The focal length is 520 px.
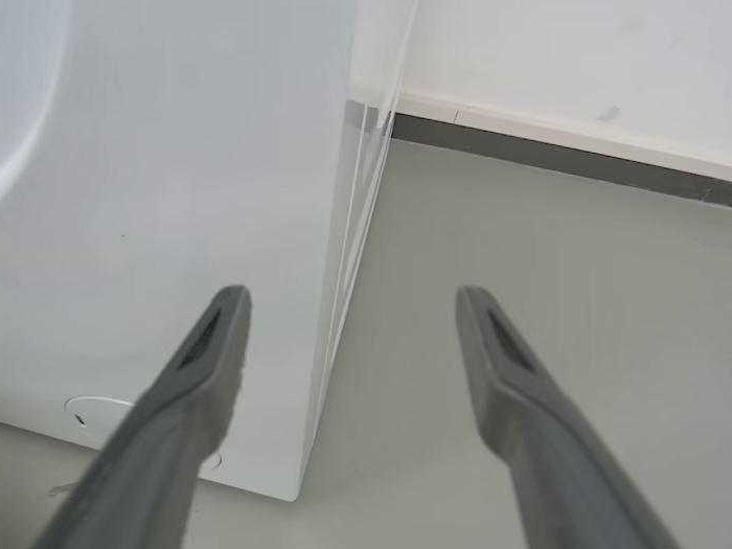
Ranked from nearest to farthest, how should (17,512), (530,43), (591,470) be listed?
(591,470) < (17,512) < (530,43)

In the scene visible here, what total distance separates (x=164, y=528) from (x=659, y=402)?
23.39 inches

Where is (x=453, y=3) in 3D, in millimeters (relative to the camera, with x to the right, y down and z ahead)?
(116, -360, 685)

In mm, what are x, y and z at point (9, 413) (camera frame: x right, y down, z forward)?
(-275, 108, 383)

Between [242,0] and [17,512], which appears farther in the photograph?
[17,512]

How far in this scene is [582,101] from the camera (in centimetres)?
74.2

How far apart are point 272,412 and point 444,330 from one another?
318mm

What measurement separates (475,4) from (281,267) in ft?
2.035

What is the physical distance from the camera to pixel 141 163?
0.174m

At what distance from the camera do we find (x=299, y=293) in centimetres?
21.2

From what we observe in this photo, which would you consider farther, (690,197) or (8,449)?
(690,197)

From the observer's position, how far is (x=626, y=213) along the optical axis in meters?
0.767

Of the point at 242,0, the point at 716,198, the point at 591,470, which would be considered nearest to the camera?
the point at 591,470

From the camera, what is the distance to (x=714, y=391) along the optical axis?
1.861 ft

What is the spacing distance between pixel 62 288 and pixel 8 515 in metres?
0.269

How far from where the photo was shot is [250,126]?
6.14 inches

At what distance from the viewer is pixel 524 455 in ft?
0.258

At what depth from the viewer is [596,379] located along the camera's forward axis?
559mm

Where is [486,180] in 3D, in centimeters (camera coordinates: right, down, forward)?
(18.1, -14.2, 78.4)

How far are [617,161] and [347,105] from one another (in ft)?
2.468

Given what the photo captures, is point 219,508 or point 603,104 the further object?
point 603,104

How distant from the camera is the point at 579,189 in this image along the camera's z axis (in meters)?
0.795

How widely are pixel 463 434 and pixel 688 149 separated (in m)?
0.565
